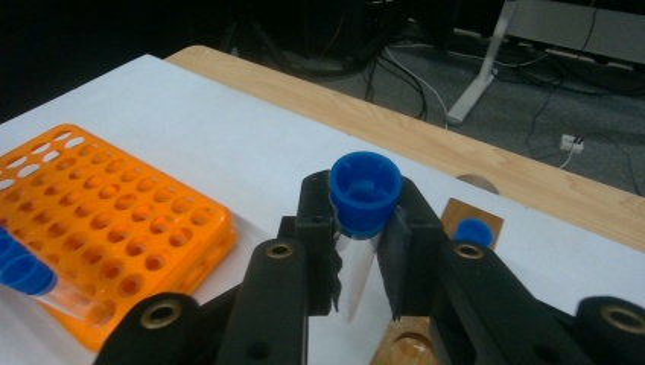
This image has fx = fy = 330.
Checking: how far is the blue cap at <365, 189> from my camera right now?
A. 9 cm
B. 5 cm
A
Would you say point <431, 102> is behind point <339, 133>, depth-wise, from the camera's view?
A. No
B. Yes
B
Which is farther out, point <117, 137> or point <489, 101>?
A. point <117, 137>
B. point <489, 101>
B
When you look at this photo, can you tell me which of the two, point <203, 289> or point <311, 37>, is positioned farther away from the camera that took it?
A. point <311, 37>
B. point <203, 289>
A
